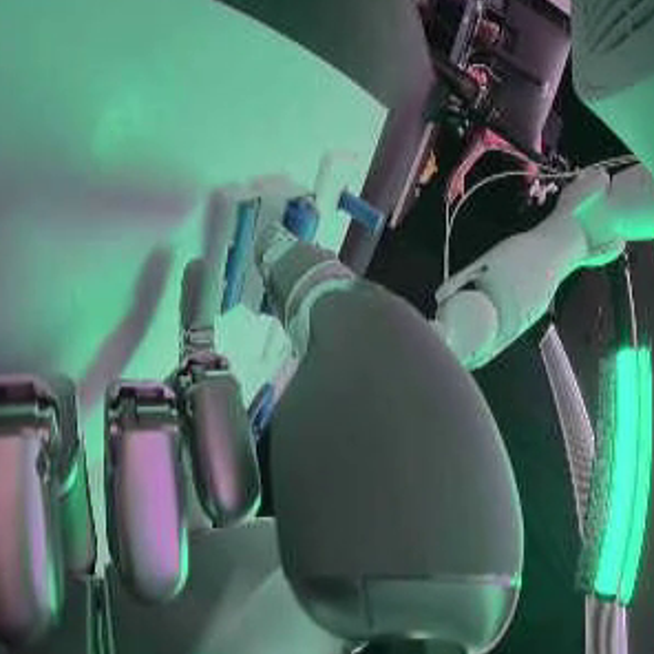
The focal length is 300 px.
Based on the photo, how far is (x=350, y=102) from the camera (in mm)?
219

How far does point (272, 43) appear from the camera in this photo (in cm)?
11.5

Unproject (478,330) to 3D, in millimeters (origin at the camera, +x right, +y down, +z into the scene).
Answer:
(213, 1, 397)

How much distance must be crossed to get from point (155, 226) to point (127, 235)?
0.045ft

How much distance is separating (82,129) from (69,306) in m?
0.048

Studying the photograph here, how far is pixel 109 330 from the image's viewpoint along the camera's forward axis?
0.096 m

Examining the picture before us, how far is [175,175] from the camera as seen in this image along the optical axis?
100 mm

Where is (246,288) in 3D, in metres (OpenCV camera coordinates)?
(-0.047, -0.018, 0.169)

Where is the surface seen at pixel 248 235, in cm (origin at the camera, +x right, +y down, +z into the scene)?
(-3.8, -3.7, 14.1)

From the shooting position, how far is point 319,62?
0.156 meters

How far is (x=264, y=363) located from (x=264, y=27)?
25.0cm

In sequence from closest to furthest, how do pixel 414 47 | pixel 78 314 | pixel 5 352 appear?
pixel 5 352 → pixel 78 314 → pixel 414 47

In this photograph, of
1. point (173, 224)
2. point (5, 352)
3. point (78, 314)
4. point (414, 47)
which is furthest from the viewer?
point (414, 47)

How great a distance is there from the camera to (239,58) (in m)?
0.103

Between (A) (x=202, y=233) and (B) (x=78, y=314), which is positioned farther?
(A) (x=202, y=233)

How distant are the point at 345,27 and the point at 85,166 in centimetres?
18.1

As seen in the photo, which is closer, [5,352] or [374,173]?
[5,352]

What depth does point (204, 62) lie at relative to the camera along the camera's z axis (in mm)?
88

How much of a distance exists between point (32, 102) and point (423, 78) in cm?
55.2

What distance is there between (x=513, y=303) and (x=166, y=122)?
45.5cm

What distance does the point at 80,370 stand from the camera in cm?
8.8

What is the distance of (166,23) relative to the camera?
0.067m
